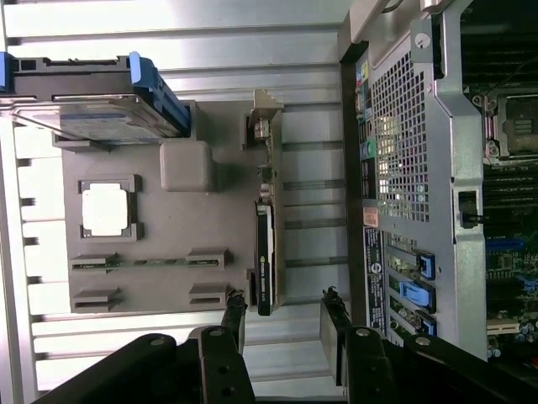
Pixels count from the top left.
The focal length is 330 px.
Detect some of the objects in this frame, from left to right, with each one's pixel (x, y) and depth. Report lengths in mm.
gray plastic block: [81, 146], 293 mm
gray plastic block: [92, 263], 304 mm
gray plastic block: [96, 300], 307 mm
hard drive: [123, 99], 185 mm
gray plastic block: [186, 165], 190 mm
gray plastic block: [201, 295], 312 mm
gray plastic block: [203, 257], 308 mm
gray plastic block: [250, 291], 300 mm

